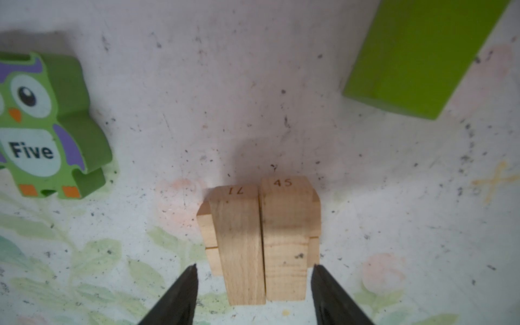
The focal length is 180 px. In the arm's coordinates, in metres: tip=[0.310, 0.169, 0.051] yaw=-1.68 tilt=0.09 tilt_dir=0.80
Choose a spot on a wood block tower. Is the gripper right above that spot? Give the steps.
Wood block tower: at (262, 239)
Going straight down, the gripper lands at: (254, 259)
Gap right in the picture ≈ 0.005 m
Gap up in the picture ≈ 0.012 m
Picture right, in the arm's axes = (cos(yaw), sin(yaw)) = (cos(-1.68), sin(-1.68)) = (-0.109, -0.994)
Picture up, in the arm's axes = (-sin(yaw), cos(yaw)) = (0.994, -0.109)
Move = gap right * picture right + gap up * picture up = 0.005 * (-0.109, -0.994) + 0.012 * (0.994, -0.109) = (0.011, -0.006) m
New position = tip + move = (0.310, 0.169) + (0.011, -0.006) = (0.321, 0.163) m
Distance to move = sqrt(0.011^2 + (-0.006)^2) = 0.013 m
Lined up (within 0.02 m)? 0.013 < 0.02, so yes
